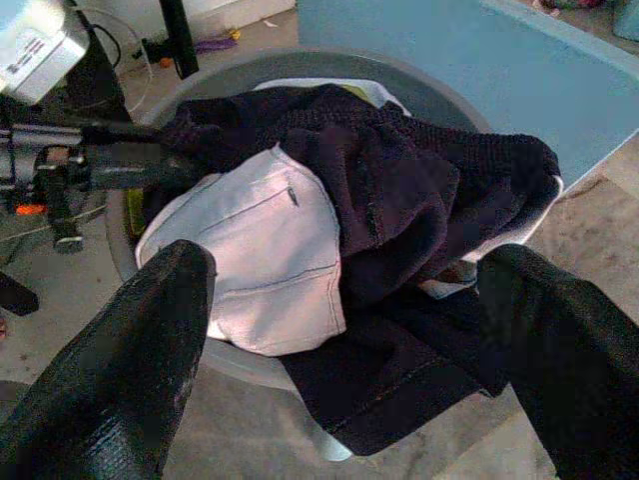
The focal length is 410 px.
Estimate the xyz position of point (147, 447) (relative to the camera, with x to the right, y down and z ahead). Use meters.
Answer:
(-0.028, 0.035, 0.066)

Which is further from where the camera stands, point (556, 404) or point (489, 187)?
point (489, 187)

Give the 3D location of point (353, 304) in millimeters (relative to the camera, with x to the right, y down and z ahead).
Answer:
(20, 39, 231)

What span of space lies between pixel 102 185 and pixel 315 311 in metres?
0.15

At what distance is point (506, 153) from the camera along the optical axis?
0.27 m

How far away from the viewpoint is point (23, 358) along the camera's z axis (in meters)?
0.83

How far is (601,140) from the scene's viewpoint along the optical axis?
1.141ft

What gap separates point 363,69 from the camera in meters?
0.41

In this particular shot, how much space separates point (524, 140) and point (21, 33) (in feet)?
0.93

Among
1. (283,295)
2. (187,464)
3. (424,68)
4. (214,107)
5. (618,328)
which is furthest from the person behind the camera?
(187,464)

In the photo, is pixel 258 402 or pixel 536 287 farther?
pixel 258 402

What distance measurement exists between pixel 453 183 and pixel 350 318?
9.5 centimetres

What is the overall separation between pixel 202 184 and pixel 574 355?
0.24m

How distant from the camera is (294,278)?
0.22m

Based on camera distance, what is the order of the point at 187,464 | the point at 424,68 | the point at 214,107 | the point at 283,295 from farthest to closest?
the point at 187,464 > the point at 424,68 > the point at 214,107 > the point at 283,295

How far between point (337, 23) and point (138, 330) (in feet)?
1.52

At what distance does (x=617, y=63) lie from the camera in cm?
31.6

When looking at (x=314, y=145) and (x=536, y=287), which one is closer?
(x=536, y=287)

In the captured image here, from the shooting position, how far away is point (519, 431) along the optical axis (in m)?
0.78

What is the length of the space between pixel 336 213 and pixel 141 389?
16.2cm

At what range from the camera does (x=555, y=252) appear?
3.174ft

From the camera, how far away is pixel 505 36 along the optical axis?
1.157ft

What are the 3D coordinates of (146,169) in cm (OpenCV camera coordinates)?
(-10.7, -4.1, 25.0)
